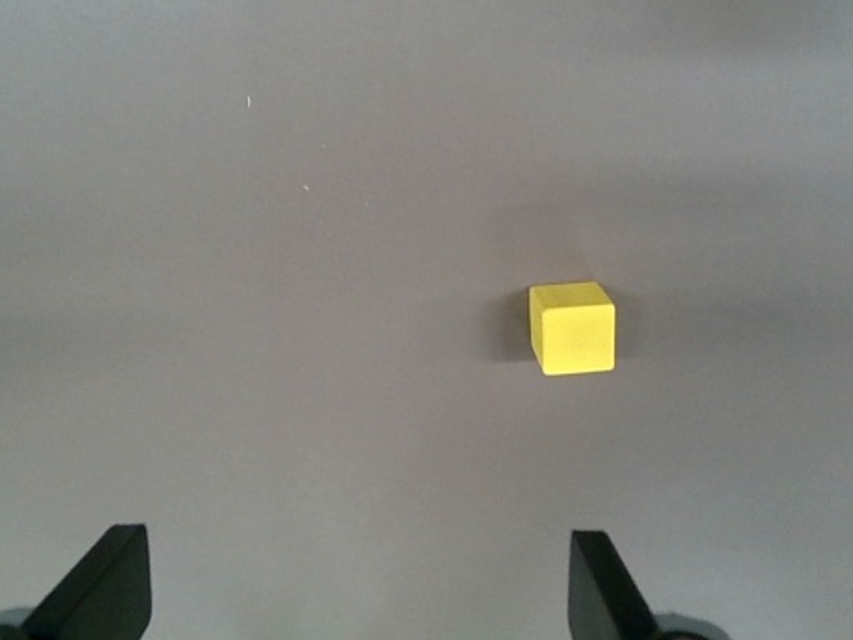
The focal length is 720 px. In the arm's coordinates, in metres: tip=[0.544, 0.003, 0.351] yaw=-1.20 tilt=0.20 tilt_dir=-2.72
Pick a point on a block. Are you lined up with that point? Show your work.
Block: pixel (574, 326)
Where the gripper would land: (387, 216)
Error right in the image ≈ 0.124 m
Error up in the image ≈ -0.065 m
Image right, in the arm's axes = (cos(yaw), sin(yaw)) = (cos(-1.20), sin(-1.20)) = (0.362, -0.932)
Image up, in the arm's axes = (-sin(yaw), cos(yaw)) = (0.932, 0.362)
Move = error right × image right + error up × image up = 0.124 × (0.362, -0.932) + (-0.065) × (0.932, 0.362) = (-0.016, -0.139) m
Goal = tip + move = (0.544, 0.003) + (-0.016, -0.139) = (0.528, -0.136) m
Length of the move = √((-0.016)² + (-0.139)²) = 0.140 m
Lined up (within 0.02 m)? 0.140 ≥ 0.02, so no
